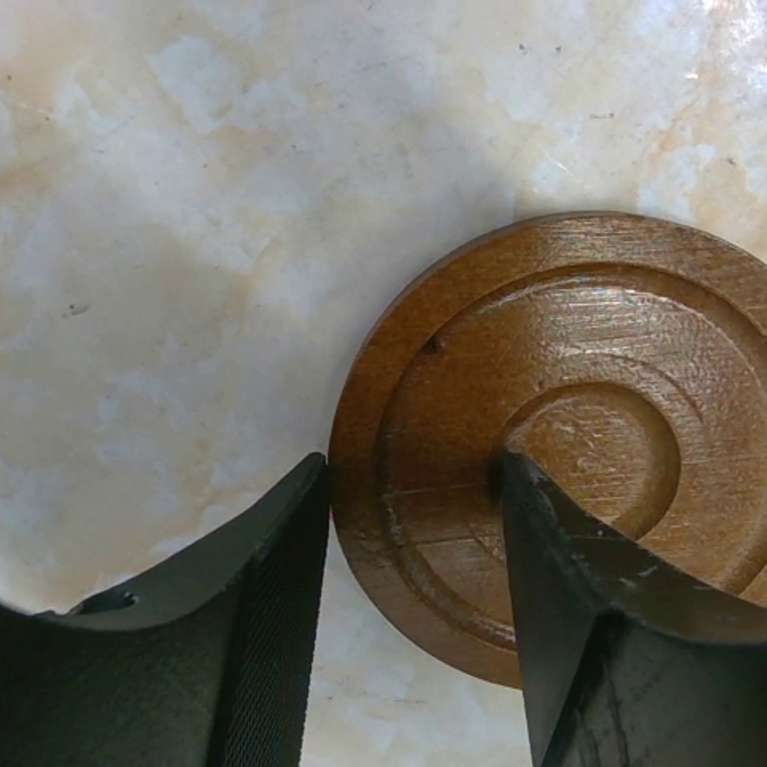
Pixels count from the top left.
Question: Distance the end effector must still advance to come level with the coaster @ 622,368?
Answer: 1.2 centimeters.

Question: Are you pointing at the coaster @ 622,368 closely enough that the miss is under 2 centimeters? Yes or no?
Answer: No.

